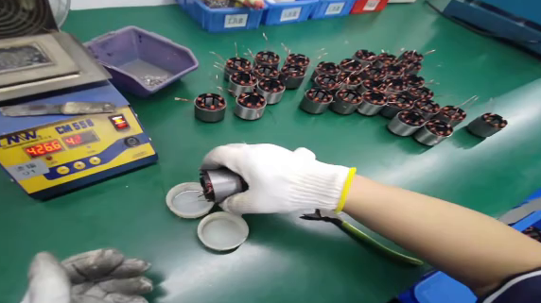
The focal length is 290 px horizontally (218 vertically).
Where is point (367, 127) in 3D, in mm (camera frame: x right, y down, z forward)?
(161, -50, 512)

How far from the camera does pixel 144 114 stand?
453mm

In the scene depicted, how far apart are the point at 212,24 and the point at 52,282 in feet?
2.049

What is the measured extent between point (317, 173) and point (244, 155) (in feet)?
0.221

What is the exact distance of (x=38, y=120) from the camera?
0.274 metres

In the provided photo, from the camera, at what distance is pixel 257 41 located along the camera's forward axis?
2.215 feet

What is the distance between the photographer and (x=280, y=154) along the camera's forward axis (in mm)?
275

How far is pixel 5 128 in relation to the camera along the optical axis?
0.850 ft

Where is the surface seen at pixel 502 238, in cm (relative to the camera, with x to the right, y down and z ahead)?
(18.3, 9.2, 23.8)

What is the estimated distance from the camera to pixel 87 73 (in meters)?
0.321

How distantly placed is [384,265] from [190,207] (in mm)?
230

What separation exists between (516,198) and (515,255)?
260 millimetres

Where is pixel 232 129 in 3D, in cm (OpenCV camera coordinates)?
(-6.2, -4.6, 47.7)

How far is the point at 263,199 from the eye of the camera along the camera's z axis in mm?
258

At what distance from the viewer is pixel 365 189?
249 mm

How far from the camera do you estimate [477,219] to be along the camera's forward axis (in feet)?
0.786
